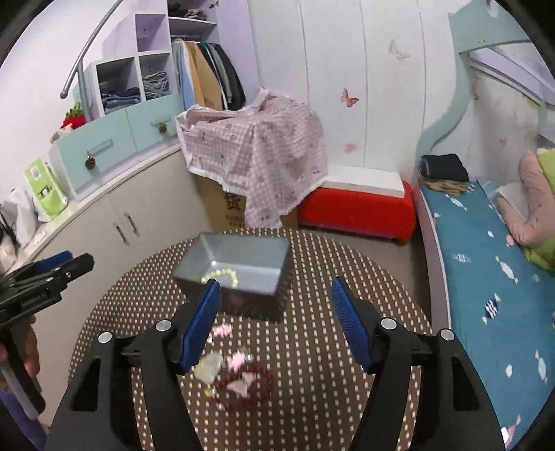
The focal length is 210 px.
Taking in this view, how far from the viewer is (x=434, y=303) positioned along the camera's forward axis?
2.035 feet

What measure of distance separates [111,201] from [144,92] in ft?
1.92

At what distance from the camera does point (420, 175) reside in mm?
1100

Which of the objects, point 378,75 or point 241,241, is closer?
point 241,241

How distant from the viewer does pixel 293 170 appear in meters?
1.10

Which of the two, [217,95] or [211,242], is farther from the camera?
[217,95]

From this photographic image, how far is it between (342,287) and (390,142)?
1.50 metres

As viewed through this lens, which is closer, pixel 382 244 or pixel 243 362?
pixel 243 362

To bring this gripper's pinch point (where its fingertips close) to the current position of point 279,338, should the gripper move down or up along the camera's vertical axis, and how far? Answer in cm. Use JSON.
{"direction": "down", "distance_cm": 9.8}

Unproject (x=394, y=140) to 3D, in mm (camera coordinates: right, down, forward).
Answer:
(826, -618, 1199)

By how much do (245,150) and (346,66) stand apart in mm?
956

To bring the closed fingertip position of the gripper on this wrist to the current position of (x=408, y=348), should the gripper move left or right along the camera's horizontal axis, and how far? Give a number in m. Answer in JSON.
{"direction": "right", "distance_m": 0.046}

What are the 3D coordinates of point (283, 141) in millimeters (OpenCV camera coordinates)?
(48, -425, 962)

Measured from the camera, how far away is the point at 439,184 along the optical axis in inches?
37.98

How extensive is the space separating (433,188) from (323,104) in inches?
35.41

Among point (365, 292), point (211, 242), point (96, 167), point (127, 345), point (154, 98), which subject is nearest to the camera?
point (127, 345)

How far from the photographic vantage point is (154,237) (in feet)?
3.08

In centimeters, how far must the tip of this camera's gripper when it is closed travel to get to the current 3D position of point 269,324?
15.9

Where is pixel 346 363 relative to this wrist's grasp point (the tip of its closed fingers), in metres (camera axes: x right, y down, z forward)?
(0.084, 0.116, 0.075)

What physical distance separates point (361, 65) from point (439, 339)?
1.52 m

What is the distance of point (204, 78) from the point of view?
3.240 feet

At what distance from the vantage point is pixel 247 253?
32.9 cm

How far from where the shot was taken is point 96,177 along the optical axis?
2.212ft

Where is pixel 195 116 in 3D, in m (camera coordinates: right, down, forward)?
(-0.403, -0.593, 0.945)

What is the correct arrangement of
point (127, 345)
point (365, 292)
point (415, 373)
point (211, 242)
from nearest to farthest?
point (127, 345)
point (415, 373)
point (365, 292)
point (211, 242)

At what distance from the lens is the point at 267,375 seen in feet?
0.67

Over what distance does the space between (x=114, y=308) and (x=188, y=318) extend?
0.35 metres
